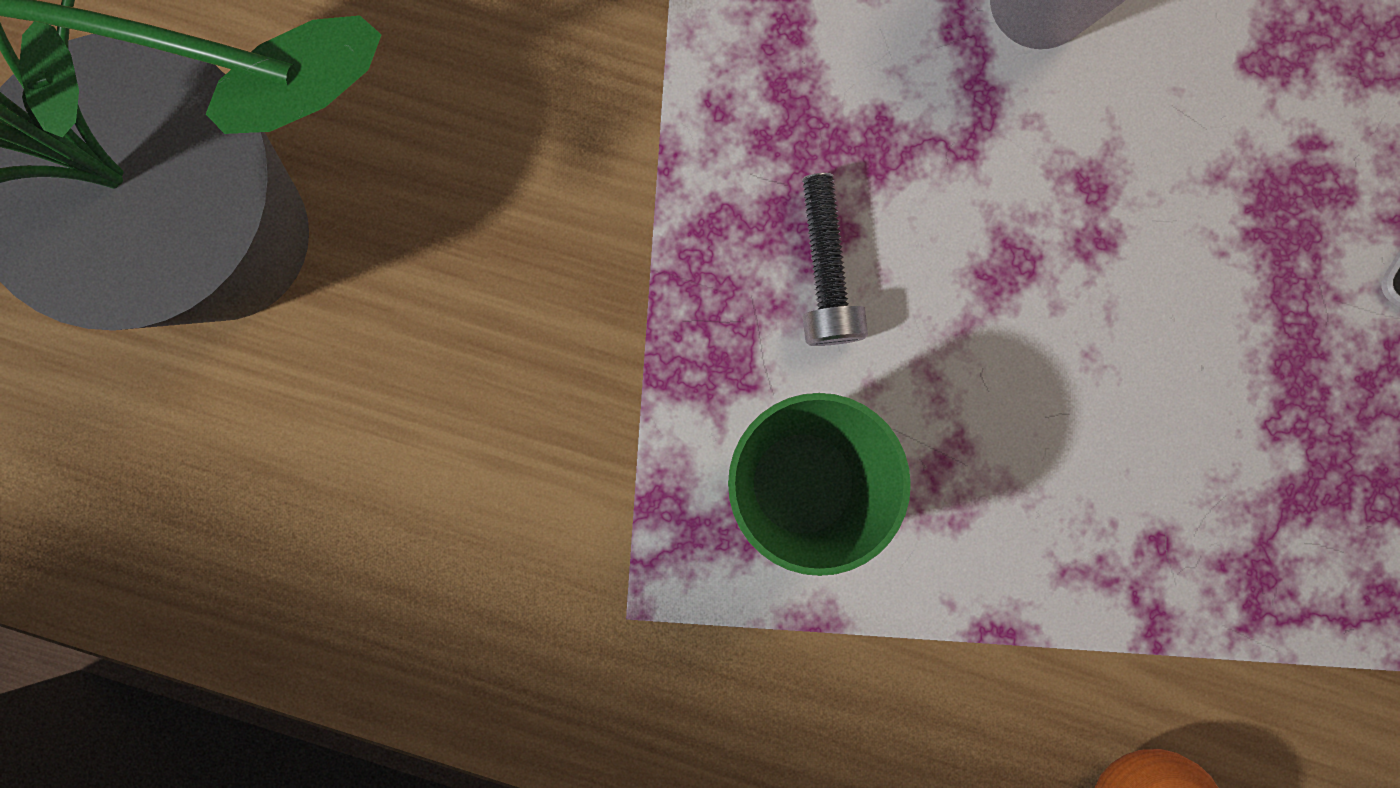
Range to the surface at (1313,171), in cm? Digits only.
61.3

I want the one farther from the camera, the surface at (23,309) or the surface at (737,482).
surface at (23,309)

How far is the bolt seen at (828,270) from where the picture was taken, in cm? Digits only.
58.8

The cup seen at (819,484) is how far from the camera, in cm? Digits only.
59.8

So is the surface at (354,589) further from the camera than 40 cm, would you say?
Yes

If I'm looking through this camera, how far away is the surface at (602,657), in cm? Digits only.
59.6

